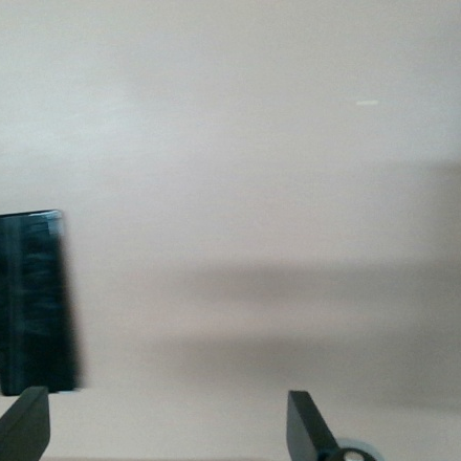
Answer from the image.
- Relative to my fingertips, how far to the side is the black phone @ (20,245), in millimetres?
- The left/right displacement of the black phone @ (20,245) relative to the tool tip is 140 mm to the left.
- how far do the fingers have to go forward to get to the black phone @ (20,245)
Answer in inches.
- Moving straight along its axis, the tool tip reaches the level of the black phone @ (20,245) after 7.5 in.
